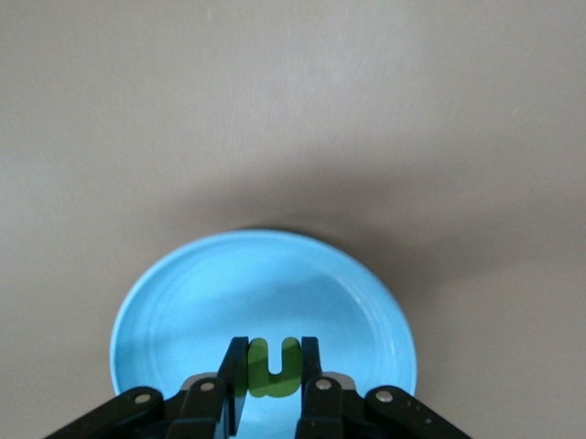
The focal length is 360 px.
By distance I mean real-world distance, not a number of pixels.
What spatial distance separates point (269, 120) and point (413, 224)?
11.2 cm

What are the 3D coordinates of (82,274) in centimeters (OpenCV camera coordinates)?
(-14.8, 3.6, 24.4)

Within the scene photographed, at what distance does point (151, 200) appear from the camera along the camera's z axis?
0.230 metres

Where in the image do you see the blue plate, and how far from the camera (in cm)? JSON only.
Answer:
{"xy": [175, 302], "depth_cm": 23.9}

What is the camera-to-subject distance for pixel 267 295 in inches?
9.35

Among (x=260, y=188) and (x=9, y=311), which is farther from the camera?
(x=9, y=311)

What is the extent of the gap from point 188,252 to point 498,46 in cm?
21.7

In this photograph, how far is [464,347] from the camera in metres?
0.246

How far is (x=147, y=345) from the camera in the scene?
0.243m

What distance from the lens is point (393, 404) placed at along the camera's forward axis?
105 millimetres

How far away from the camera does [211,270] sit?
0.232 m

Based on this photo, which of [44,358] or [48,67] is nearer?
[48,67]

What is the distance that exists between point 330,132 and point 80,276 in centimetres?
19.6

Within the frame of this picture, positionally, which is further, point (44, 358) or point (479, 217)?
point (44, 358)

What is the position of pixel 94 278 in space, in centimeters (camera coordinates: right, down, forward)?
(-14.0, 3.8, 24.5)

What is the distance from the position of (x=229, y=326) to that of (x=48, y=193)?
0.149 m

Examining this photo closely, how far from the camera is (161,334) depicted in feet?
0.802

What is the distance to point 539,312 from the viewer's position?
238 mm
